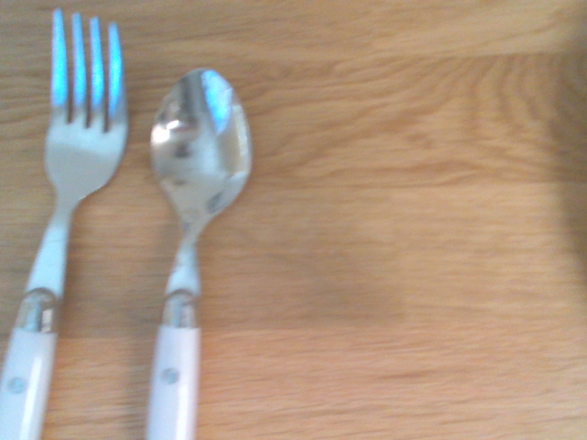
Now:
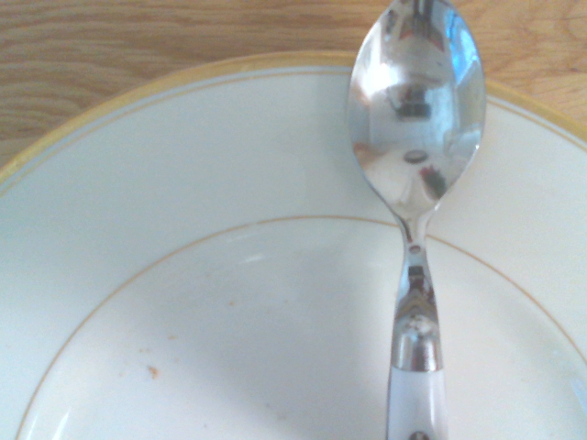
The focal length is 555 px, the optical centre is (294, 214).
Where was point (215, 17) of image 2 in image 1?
out of view
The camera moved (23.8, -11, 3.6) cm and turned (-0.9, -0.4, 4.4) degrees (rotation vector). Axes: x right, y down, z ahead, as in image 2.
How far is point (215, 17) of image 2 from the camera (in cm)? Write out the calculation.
Same point in image 1: out of view, so can't triangulate
Depth by eye ≈ 17.5 cm
